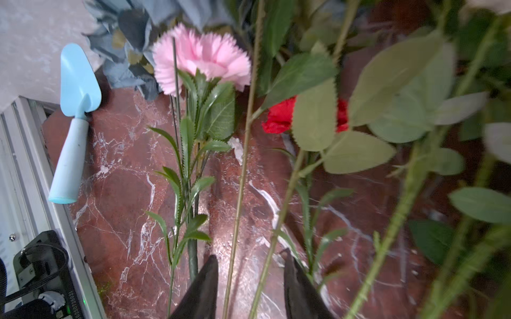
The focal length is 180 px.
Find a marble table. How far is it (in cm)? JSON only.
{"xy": [124, 193], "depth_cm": 22.5}
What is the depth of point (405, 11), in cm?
17.1
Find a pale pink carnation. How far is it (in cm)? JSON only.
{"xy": [201, 63], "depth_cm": 12.0}
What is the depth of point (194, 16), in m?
0.100
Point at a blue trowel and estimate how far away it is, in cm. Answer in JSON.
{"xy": [77, 110], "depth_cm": 24.3}
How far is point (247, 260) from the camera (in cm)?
18.1
